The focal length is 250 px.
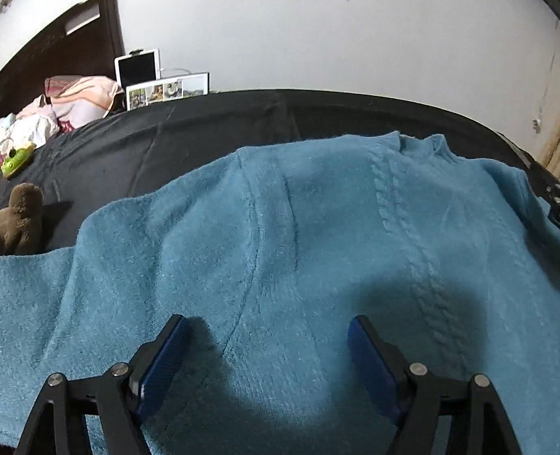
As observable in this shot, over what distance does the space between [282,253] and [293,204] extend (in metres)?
0.035

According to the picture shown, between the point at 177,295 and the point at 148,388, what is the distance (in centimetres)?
6.1

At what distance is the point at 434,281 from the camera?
5.14 inches

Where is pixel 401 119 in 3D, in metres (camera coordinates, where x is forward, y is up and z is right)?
(0.324, 0.169, 0.185)

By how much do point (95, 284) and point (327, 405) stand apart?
14.2 centimetres

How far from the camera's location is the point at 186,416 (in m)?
0.082

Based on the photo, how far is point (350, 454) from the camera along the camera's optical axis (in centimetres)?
7.4

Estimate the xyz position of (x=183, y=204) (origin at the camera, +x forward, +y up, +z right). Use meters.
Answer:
(0.155, 0.016, -0.063)

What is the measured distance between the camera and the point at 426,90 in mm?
736

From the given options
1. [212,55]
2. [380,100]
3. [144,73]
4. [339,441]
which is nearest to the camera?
[339,441]

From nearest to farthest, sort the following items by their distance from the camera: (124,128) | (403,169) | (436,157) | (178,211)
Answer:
1. (178,211)
2. (403,169)
3. (436,157)
4. (124,128)

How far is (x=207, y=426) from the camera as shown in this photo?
0.080 metres

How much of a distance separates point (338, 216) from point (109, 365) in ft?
0.519

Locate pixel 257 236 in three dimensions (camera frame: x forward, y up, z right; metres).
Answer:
(0.138, -0.005, -0.012)

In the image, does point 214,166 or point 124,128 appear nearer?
point 214,166

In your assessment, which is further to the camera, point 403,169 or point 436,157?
point 436,157

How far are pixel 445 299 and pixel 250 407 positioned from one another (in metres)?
0.125

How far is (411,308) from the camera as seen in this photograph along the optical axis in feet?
0.397

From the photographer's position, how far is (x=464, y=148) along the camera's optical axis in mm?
296

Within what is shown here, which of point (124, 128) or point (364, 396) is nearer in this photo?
point (364, 396)

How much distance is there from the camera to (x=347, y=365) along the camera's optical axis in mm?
103

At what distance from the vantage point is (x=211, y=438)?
0.077 meters

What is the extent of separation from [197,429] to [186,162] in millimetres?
211
